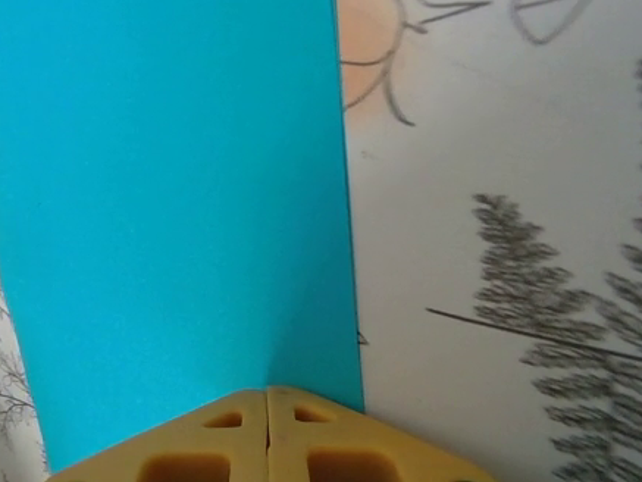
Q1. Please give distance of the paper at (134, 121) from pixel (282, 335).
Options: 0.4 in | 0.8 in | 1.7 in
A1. 1.7 in

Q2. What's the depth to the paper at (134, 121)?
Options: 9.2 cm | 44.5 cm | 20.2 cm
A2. 9.2 cm

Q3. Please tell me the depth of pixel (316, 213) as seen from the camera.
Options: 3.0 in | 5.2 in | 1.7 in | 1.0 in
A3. 3.0 in

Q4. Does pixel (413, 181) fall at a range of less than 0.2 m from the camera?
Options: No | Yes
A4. Yes

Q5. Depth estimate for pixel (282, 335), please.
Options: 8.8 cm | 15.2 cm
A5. 8.8 cm

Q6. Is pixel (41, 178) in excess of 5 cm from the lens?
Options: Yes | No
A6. Yes

